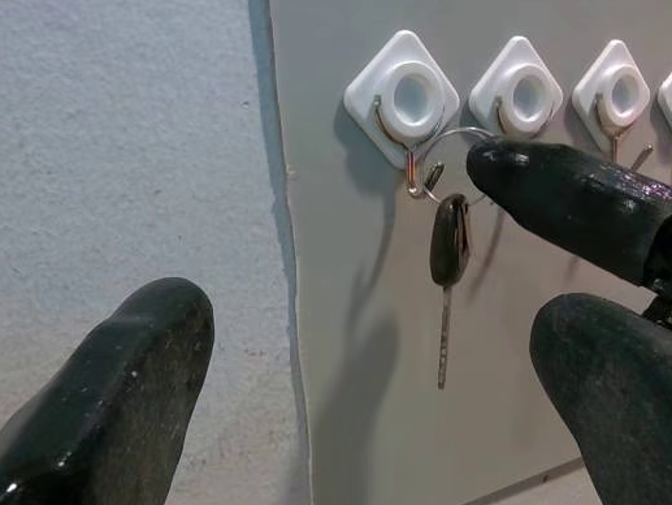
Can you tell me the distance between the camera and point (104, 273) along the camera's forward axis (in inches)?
6.94

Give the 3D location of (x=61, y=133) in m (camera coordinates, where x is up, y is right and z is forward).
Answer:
(0.037, -0.086, 0.165)

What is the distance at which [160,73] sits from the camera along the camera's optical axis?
175 mm

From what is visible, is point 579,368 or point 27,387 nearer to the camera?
point 579,368

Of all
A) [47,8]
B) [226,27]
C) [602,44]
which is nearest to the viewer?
[47,8]

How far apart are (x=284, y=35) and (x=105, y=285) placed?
10.6 cm

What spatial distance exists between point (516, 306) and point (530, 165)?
0.104m

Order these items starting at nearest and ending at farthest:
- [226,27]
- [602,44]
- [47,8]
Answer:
[47,8], [226,27], [602,44]

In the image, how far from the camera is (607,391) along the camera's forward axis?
3.04 inches

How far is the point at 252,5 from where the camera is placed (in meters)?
0.184

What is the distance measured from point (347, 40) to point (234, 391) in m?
0.138

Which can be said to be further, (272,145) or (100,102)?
(272,145)

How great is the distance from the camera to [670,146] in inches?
10.92

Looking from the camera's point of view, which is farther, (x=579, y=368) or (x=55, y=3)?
(x=55, y=3)

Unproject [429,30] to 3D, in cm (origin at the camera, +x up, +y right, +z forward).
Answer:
(8.7, 3.7, 20.9)

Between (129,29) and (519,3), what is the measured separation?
6.23 inches

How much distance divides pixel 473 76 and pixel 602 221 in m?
0.096

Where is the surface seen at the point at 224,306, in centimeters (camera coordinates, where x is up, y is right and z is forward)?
(-2.0, -4.1, 19.5)

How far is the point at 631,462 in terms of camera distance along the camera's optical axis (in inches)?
2.83

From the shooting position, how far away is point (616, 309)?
8.6 centimetres

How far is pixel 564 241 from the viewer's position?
0.543ft

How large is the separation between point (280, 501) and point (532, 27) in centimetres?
22.9

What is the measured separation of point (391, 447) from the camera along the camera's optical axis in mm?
234
